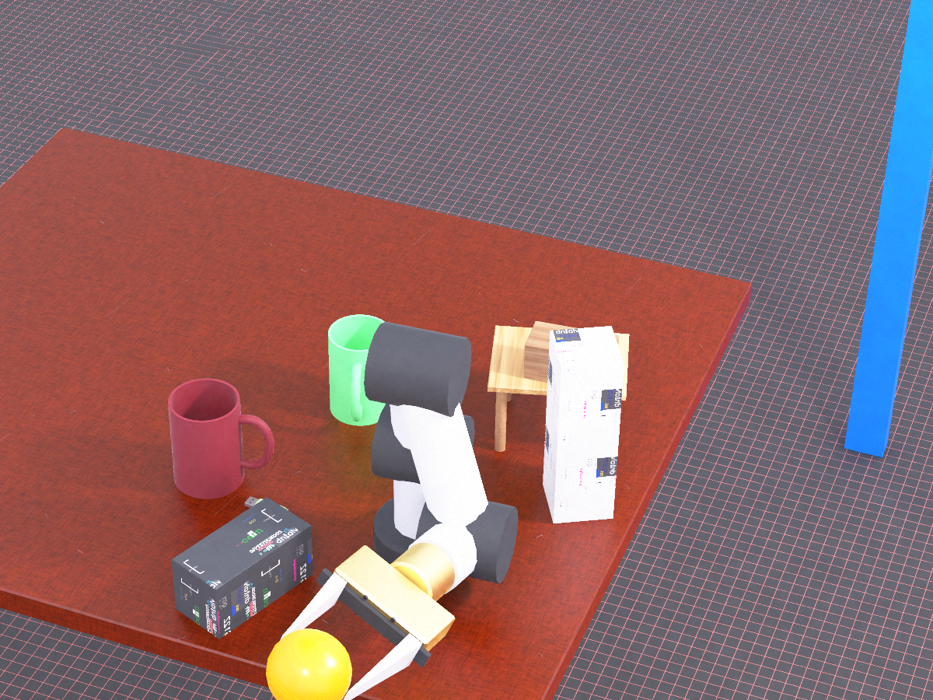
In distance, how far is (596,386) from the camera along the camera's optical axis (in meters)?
2.268

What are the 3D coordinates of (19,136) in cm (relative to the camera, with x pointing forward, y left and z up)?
(441.2, 88.2, 42.2)

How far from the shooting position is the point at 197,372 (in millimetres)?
2574

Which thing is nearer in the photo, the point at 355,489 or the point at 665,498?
the point at 355,489

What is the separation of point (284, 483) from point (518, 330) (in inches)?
12.33

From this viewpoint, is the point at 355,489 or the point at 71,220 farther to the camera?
the point at 71,220

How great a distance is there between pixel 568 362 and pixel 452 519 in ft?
0.658

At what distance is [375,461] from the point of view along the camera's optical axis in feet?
7.342

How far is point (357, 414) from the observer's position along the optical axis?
8.028 ft

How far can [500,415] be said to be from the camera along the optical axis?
7.994 ft

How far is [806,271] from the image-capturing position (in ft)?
13.373

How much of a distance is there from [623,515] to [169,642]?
50.4 cm

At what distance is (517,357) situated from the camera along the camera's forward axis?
2.450m

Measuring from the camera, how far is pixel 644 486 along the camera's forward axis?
2.423 metres

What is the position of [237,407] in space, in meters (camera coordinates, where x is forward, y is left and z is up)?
(2.355, 0.241, -0.061)

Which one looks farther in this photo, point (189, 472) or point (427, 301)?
point (427, 301)

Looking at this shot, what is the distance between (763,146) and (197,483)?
7.507 feet
